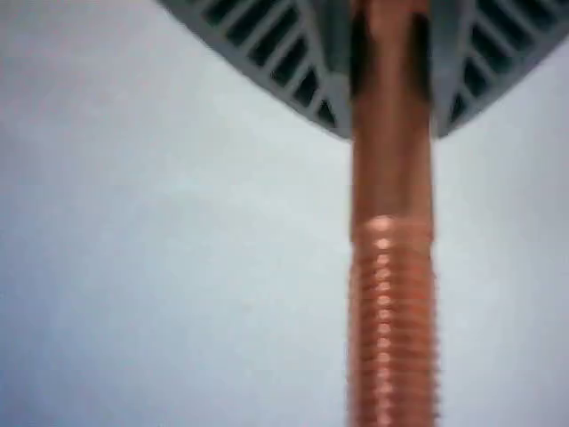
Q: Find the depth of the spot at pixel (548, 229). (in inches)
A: Approx. 7.6 inches.
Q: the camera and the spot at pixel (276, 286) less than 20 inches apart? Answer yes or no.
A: Yes.
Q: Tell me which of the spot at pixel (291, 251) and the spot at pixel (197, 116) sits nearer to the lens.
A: The spot at pixel (197, 116).
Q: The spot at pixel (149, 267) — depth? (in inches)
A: Approx. 7.9 inches.
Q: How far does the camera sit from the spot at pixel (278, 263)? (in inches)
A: Approx. 7.9 inches.
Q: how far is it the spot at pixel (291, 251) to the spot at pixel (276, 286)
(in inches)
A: Approx. 0.9 inches.
